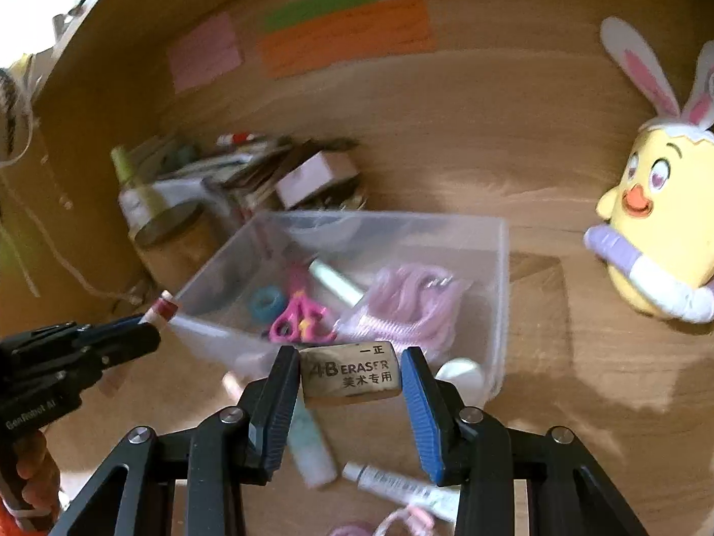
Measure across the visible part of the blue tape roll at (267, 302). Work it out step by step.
Actual span ≈ 3.9 cm
Opposite edges: (253, 317), (280, 290)
Span in the image = sqrt((280 - 253)^2 + (317 - 290)^2) = 38 px
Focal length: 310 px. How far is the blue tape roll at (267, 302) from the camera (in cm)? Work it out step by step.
Depth = focal length * actual span / span in the image = 310 * 3.9 / 38 = 31.8 cm
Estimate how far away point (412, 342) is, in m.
0.195
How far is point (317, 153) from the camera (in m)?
0.331
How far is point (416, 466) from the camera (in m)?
0.176
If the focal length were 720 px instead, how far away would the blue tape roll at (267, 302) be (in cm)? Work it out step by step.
Depth = focal length * actual span / span in the image = 720 * 3.9 / 38 = 73.9 cm
